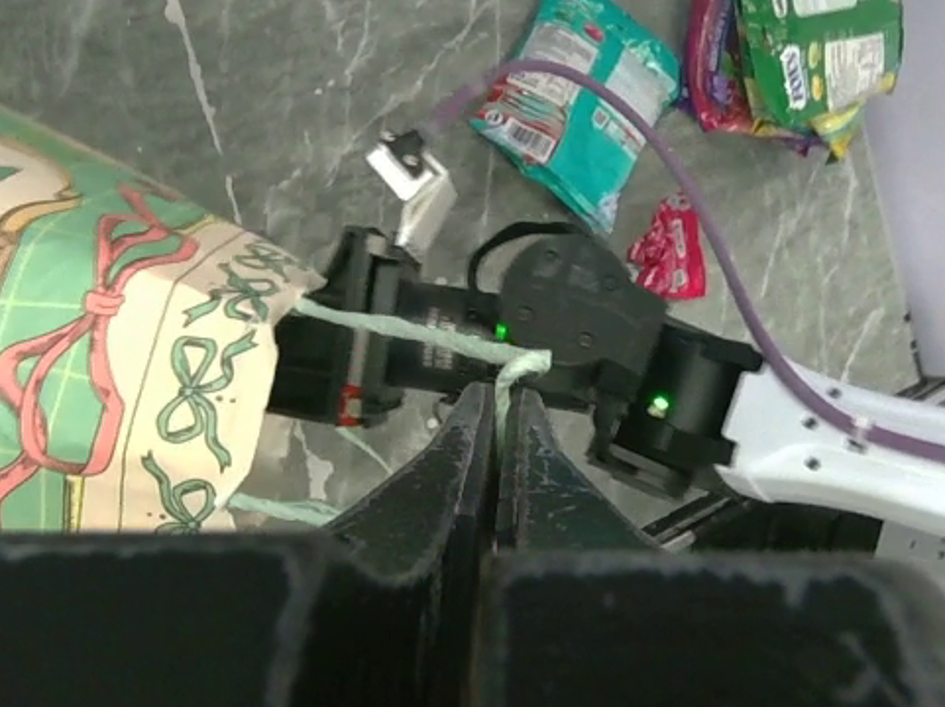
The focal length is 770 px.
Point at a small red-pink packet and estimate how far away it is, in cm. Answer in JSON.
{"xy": [667, 250], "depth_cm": 57.8}
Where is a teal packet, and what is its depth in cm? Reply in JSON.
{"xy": [568, 91], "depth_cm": 53.4}
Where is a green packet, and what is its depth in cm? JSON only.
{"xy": [818, 14], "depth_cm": 54.4}
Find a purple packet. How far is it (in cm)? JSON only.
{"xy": [714, 44], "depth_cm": 59.6}
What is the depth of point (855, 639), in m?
0.03
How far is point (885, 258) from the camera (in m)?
0.77
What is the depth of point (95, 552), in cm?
3.5
